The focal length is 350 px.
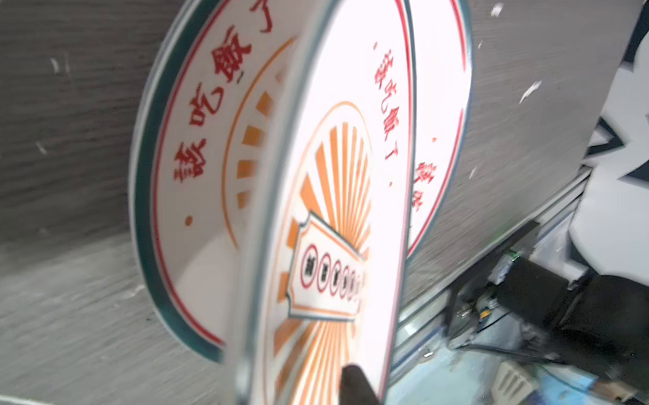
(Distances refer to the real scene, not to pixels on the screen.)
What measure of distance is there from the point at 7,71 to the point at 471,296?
40.1 centimetres

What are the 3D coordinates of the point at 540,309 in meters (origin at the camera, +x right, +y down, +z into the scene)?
(0.219, 0.103, 0.380)

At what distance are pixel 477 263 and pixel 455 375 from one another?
187mm

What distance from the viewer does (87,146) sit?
98 millimetres

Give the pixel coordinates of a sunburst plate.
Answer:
[327,195]

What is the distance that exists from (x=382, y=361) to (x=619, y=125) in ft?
1.929

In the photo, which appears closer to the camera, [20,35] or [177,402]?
[20,35]

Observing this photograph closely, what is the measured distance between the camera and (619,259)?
0.615m

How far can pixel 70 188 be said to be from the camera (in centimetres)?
9.9

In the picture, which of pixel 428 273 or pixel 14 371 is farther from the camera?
pixel 428 273

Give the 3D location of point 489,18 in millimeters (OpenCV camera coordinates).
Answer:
(103, -110, 226)

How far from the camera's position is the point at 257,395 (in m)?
0.084

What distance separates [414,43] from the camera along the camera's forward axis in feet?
0.511

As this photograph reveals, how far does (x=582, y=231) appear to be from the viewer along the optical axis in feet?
2.099

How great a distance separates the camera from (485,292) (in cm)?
39.9

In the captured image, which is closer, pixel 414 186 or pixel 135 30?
pixel 135 30

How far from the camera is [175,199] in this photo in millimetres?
104
